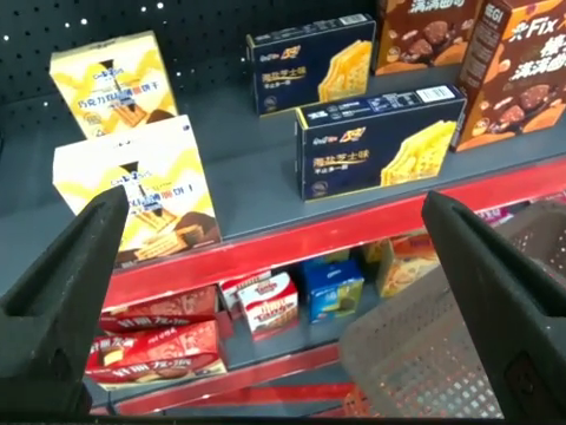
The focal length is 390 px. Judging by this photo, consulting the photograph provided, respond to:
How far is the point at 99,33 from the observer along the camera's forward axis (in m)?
0.473

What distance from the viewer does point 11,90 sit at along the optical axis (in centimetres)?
48.7

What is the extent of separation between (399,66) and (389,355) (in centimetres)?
40.6

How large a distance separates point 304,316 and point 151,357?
301 millimetres

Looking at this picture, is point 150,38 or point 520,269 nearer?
point 520,269

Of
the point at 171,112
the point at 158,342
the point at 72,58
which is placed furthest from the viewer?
the point at 158,342

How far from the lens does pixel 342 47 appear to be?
0.496 m

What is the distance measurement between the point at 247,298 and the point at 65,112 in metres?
0.410

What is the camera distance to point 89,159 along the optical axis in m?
0.289

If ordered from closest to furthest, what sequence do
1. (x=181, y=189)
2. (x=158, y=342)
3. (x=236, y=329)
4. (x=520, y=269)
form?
(x=520, y=269) → (x=181, y=189) → (x=158, y=342) → (x=236, y=329)

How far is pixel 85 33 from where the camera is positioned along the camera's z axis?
0.468 meters

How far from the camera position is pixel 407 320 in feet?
1.434

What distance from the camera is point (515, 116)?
18.22 inches

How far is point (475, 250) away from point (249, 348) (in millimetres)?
697

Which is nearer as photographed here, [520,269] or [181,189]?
[520,269]

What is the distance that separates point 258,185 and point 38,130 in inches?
13.70

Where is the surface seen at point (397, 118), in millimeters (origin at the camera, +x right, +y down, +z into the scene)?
(108, -89, 376)

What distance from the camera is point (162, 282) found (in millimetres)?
399

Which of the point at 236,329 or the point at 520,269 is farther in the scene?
the point at 236,329

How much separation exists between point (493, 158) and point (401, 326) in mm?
223

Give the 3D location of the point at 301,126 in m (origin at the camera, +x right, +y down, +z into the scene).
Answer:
(0.016, -0.081, 0.367)

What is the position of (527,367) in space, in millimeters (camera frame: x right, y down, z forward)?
(49, 31, 82)

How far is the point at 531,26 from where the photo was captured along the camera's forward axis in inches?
14.63
